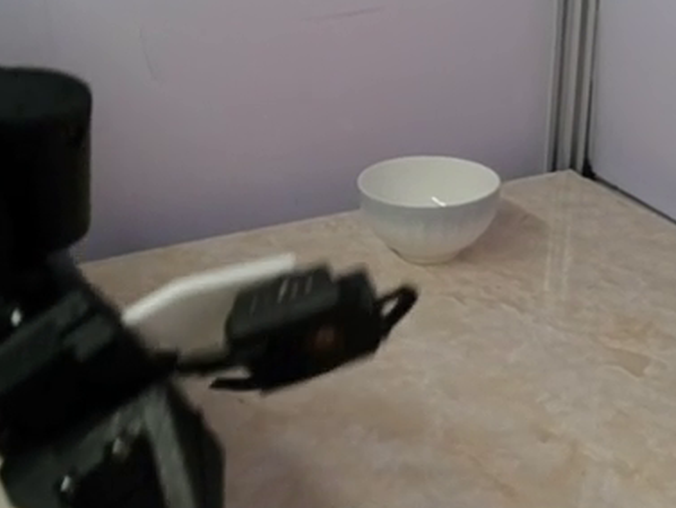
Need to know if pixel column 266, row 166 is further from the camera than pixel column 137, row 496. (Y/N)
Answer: Y
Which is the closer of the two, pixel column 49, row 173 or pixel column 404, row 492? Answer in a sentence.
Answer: Pixel column 49, row 173 is closer to the camera.
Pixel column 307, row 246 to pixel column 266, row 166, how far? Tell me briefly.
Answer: Around 116 millimeters.
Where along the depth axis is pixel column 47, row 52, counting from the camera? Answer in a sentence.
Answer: It's roughly 752 millimeters from the lens.
